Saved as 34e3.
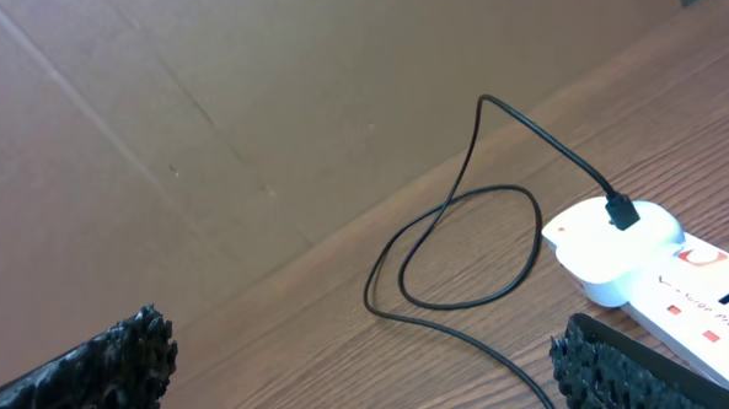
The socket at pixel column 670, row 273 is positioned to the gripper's right.
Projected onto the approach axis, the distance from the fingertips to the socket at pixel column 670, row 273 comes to 4.9 in.
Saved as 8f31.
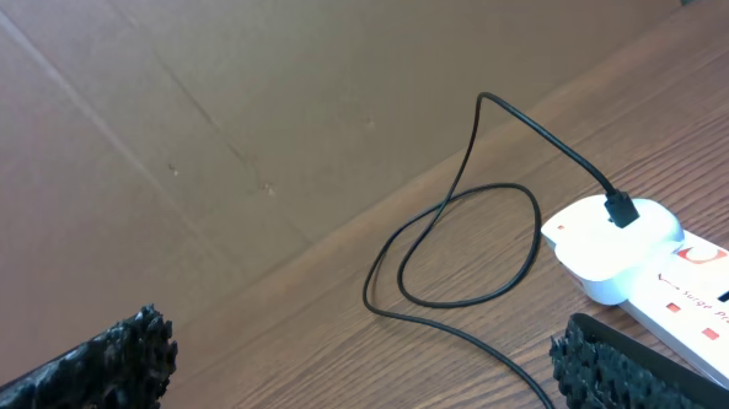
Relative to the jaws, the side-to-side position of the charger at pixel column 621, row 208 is 5.9 in to the right.
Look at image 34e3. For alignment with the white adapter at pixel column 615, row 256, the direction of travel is right.
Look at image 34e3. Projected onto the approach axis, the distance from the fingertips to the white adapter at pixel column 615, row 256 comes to 5.2 in.
